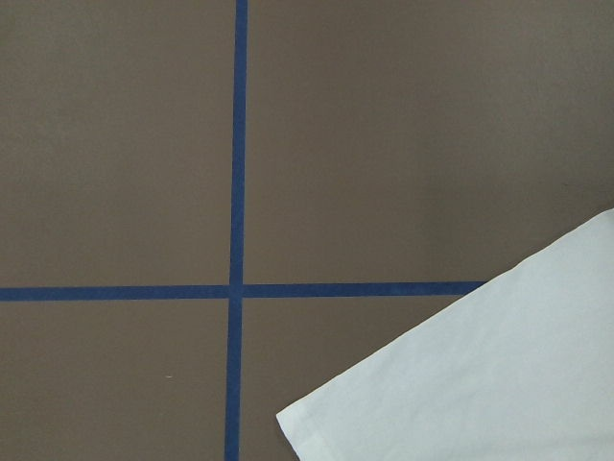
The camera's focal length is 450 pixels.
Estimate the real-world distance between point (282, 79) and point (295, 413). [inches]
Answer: 10.0 inches
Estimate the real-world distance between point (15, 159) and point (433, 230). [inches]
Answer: 12.8 inches
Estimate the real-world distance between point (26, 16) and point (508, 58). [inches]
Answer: 15.8 inches
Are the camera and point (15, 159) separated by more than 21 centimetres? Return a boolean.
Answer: true
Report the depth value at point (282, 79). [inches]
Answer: 14.2 inches
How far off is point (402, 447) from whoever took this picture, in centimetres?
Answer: 30.7 centimetres
